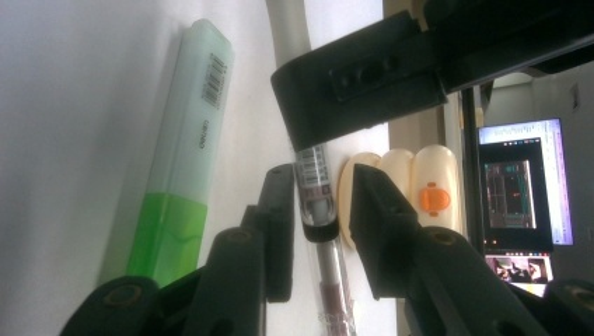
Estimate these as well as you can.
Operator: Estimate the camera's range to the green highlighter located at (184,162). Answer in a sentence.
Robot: It's about 11.3 cm away.
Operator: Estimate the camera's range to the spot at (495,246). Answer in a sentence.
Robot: It's about 169.6 cm away.
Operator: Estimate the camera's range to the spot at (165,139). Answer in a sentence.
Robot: It's about 11.4 cm away.
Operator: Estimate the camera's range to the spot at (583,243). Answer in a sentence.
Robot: It's about 328.1 cm away.
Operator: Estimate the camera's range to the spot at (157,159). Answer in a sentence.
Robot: It's about 11.2 cm away.
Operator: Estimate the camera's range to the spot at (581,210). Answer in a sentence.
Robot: It's about 324.5 cm away.
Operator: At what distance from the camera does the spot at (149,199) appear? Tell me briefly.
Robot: Maybe 10.6 cm.
